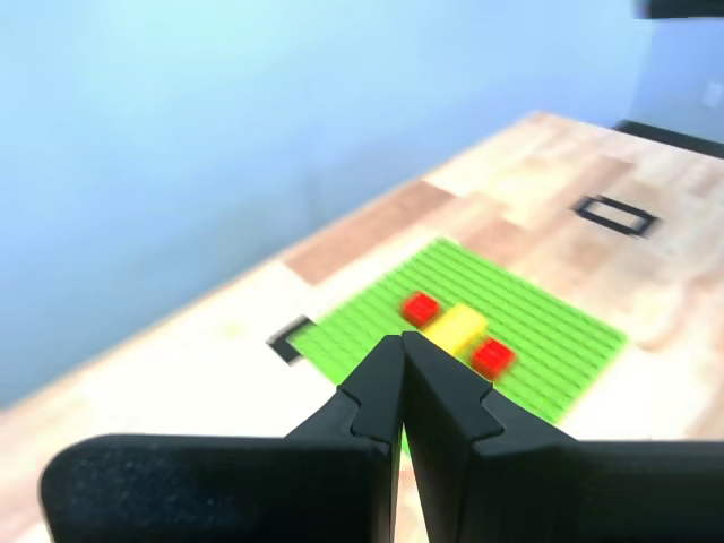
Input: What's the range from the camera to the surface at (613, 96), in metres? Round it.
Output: 2.11 m
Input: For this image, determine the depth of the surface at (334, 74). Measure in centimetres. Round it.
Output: 112 cm
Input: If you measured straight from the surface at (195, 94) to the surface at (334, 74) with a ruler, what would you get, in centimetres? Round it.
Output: 37 cm
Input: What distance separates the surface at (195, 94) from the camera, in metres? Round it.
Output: 0.91 m
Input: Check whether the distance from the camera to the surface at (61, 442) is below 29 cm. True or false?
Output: false
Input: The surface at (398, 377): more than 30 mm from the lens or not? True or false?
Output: true
